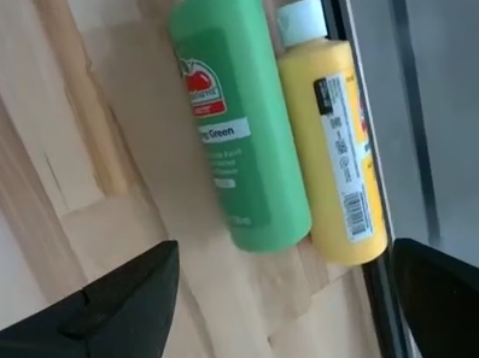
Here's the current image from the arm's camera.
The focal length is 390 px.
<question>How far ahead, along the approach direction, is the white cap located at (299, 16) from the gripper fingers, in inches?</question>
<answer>5.5 inches</answer>
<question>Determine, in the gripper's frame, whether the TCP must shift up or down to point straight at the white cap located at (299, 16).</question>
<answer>Up</answer>
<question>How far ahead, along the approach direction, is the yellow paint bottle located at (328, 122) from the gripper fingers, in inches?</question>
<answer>5.1 inches</answer>
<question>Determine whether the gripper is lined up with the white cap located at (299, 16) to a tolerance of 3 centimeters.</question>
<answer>No</answer>
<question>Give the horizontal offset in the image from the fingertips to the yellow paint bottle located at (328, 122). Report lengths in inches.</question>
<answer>Right: 1.4 inches</answer>
